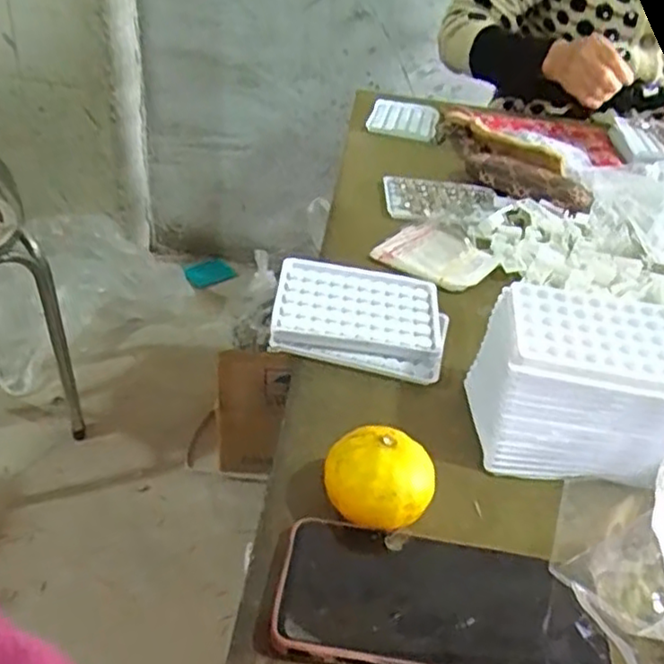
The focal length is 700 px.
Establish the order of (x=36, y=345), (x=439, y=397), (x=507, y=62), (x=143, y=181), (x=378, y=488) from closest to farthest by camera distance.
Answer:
(x=378, y=488) → (x=439, y=397) → (x=507, y=62) → (x=36, y=345) → (x=143, y=181)

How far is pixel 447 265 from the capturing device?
0.67m

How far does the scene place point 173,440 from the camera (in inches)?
55.82

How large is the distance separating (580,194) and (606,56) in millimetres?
361

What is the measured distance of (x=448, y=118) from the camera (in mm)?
968

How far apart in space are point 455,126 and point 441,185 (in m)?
0.20

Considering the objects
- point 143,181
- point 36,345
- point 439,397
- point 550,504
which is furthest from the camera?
point 143,181

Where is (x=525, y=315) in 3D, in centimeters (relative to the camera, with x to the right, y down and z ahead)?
(12.5, -1.1, 45.2)

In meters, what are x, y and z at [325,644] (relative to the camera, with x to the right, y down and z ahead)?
(-0.003, 0.148, 0.330)

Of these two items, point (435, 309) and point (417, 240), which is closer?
point (435, 309)

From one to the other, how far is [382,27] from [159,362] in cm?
94.3

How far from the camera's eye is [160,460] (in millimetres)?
1386

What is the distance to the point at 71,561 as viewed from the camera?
1.19 metres

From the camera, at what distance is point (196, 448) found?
1.39 meters

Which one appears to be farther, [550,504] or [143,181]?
[143,181]

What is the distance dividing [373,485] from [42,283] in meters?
0.99

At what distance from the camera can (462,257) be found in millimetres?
673

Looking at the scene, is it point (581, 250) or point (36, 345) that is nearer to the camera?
point (581, 250)

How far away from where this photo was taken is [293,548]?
14.68 inches

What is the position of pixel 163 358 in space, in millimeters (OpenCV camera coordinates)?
(-375, 59, 1561)

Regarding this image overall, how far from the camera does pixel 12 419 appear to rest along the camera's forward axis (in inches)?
55.97

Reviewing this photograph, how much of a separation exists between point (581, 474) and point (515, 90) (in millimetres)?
976

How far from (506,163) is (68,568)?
953 millimetres
